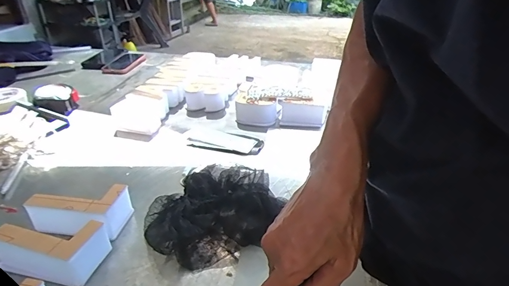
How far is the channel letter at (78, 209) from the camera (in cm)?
43.7
